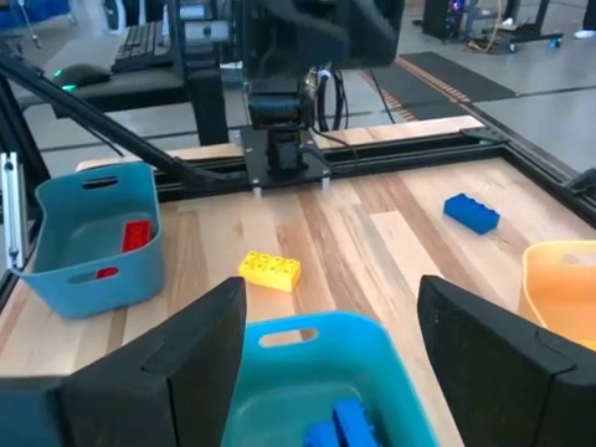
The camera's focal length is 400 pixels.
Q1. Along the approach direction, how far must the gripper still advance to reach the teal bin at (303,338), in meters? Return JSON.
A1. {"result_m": 0.191}

